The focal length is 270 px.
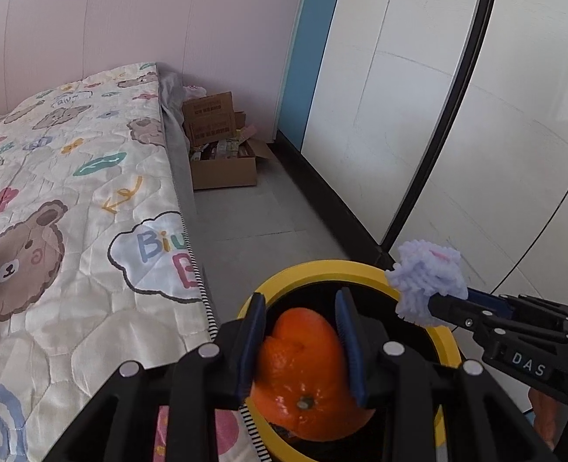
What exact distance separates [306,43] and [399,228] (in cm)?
108.7

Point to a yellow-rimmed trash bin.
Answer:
(388, 275)

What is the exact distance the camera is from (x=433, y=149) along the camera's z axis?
2.172ft

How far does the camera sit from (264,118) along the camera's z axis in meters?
1.625

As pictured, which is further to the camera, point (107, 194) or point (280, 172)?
point (280, 172)

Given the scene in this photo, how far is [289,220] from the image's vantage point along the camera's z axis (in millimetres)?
1301

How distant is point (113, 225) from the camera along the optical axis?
0.293m

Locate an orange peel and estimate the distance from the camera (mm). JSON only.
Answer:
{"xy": [307, 377], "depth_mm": 79}

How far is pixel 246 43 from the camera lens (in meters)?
1.243

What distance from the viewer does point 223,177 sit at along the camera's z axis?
1379 mm

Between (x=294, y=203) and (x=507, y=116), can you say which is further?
(x=294, y=203)

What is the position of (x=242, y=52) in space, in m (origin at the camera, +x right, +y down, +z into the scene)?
(-0.249, -1.016, 1.274)

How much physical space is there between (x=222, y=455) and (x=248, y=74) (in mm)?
1658

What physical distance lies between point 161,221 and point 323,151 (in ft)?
3.373

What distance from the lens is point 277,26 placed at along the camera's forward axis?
121.8 cm

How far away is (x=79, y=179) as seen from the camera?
0.353 metres

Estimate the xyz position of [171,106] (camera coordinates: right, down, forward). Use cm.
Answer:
(-39.0, -42.3, 79.3)

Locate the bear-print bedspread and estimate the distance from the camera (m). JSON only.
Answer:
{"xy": [82, 181], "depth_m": 0.350}

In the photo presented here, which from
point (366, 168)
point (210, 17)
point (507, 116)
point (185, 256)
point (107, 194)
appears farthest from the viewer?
point (210, 17)
